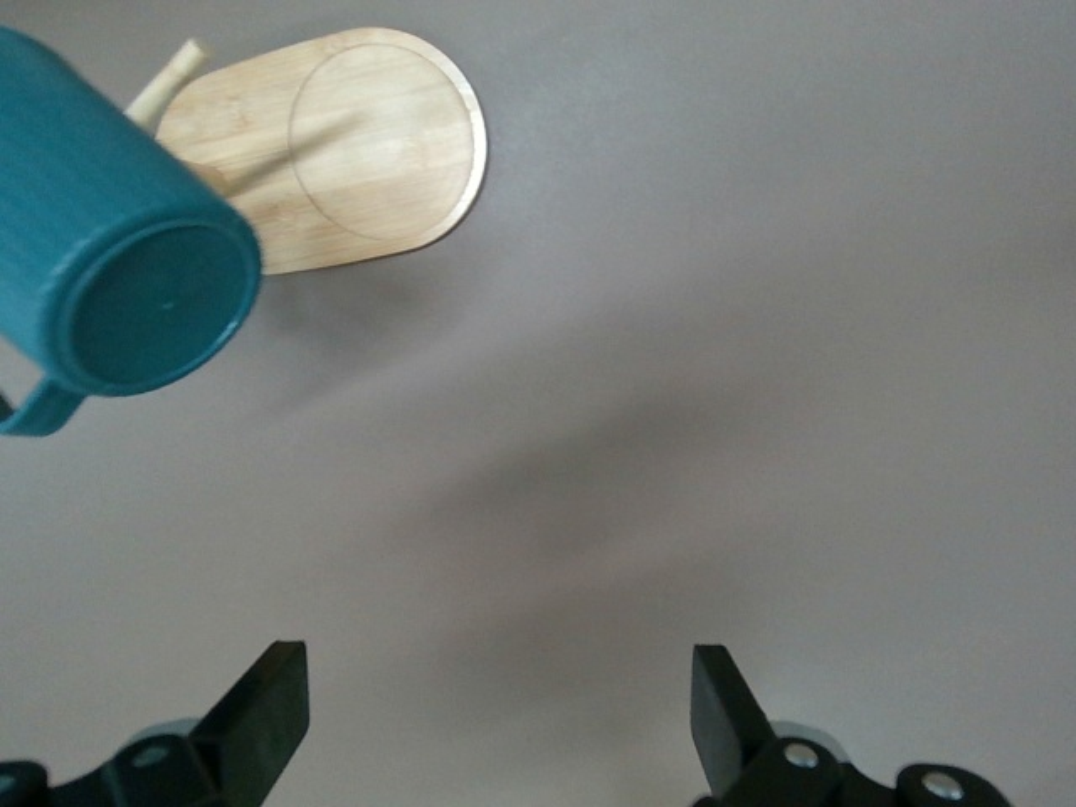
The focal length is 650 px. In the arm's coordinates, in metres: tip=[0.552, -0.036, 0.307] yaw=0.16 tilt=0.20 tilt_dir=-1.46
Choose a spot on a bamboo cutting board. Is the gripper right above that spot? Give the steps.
Bamboo cutting board: pixel (342, 138)
Where the gripper would land: (531, 373)
Offset right in the image ~ -0.119 m
Offset up in the image ~ 0.160 m
Image right, in the arm's axes = (cos(yaw), sin(yaw)) = (cos(0.16), sin(0.16)) = (0.987, 0.159)
Image up, in the arm's axes = (-sin(yaw), cos(yaw)) = (-0.159, 0.987)
Move = offset right * image right + offset up * image up = -0.119 * (0.987, 0.159) + 0.160 * (-0.159, 0.987) = (-0.143, 0.139) m
Target = tip + move = (0.552, -0.036) + (-0.143, 0.139) = (0.409, 0.103) m
Length of the move = sqrt((-0.143)**2 + 0.139**2) = 0.199 m
Lined up (within 0.02 m)? 0.199 >= 0.02, so no
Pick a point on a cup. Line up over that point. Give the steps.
Cup: pixel (131, 268)
Where the gripper would land: (531, 373)
Offset right in the image ~ -0.112 m
Offset up in the image ~ 0.095 m
Image right, in the arm's axes = (cos(yaw), sin(yaw)) = (cos(0.16), sin(0.16)) = (0.987, 0.159)
Image up, in the arm's axes = (-sin(yaw), cos(yaw)) = (-0.159, 0.987)
Move = offset right * image right + offset up * image up = -0.112 * (0.987, 0.159) + 0.095 * (-0.159, 0.987) = (-0.126, 0.076) m
Target = tip + move = (0.552, -0.036) + (-0.126, 0.076) = (0.426, 0.040) m
Length of the move = sqrt((-0.126)**2 + 0.076**2) = 0.147 m
Lined up already (within 0.02 m)? 0.147 >= 0.02, so no
